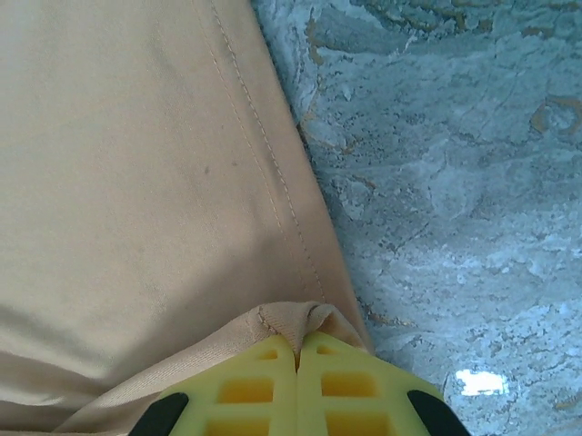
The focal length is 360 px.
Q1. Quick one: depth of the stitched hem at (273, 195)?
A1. 12.1 cm.

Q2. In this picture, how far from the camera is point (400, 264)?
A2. 11.8 cm.

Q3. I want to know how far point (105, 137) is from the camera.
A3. 12.9 cm.

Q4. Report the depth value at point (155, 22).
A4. 11.8 cm.

